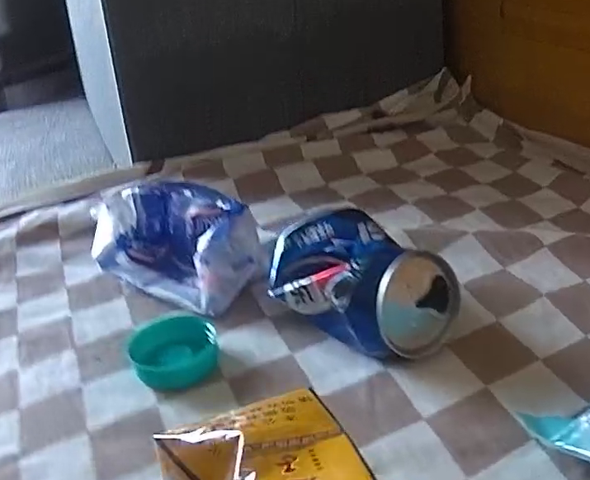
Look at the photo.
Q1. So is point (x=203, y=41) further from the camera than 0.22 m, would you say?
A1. yes

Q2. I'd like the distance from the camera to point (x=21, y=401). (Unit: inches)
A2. 12.2 in

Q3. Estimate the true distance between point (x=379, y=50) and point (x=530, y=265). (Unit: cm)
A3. 32.2 cm

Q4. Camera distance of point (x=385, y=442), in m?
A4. 0.258 m

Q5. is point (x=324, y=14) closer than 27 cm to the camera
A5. no

